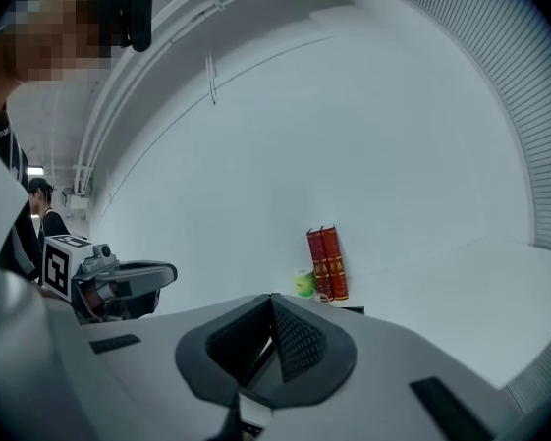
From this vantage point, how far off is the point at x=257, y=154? Approximately 74.4cm.
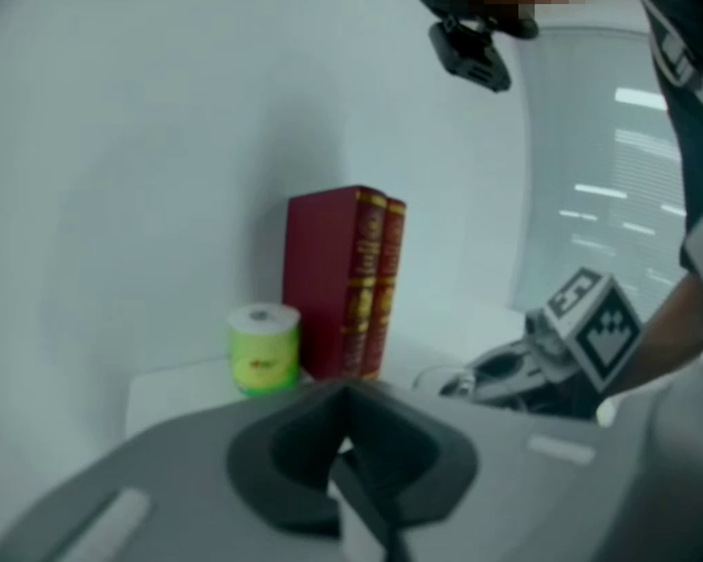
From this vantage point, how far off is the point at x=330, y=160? Approximately 36.0cm.
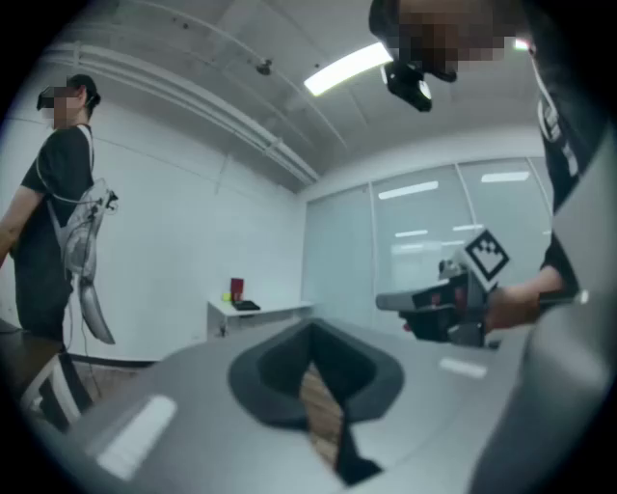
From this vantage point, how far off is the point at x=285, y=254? Approximately 236.0cm.
